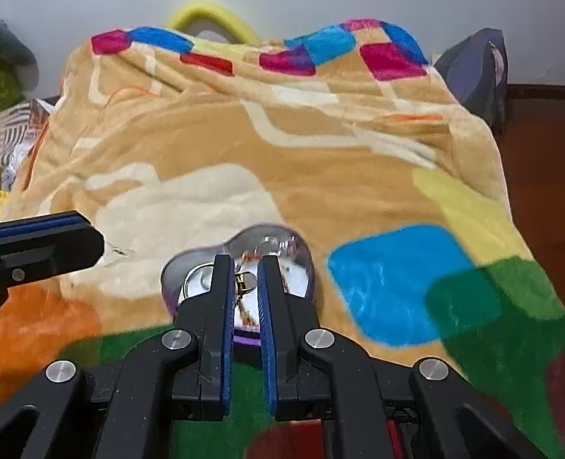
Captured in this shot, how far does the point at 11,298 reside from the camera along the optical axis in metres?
0.231

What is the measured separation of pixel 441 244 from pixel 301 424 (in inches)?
6.54

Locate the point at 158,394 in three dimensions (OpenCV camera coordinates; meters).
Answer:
(-0.023, 0.033, 0.063)

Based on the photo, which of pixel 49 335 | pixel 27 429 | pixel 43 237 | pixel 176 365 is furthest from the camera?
pixel 49 335

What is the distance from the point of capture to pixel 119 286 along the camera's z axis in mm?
262

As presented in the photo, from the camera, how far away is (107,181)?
361 mm

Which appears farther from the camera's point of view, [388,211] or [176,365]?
[388,211]

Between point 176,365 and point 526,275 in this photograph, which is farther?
point 526,275

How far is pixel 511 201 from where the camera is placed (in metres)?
1.043

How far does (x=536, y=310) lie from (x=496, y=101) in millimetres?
1228

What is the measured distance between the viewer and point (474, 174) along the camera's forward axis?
17.53 inches

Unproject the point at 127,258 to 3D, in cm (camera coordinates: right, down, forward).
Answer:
(-12.9, 2.7, 29.1)

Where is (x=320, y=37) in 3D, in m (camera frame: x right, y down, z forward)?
(0.087, -0.391, 0.687)

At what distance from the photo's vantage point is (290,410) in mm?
72

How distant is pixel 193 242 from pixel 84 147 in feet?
1.095

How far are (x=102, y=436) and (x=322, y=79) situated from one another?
26.95 inches

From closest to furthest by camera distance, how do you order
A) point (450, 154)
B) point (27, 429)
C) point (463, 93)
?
point (27, 429)
point (450, 154)
point (463, 93)

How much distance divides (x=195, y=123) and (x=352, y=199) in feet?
0.643

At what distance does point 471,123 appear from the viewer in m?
0.469

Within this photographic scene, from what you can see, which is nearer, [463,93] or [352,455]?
[352,455]

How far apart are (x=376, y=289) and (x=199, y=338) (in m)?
0.184

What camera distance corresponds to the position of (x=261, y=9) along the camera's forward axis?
1239 mm

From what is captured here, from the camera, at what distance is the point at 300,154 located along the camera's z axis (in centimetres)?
35.7
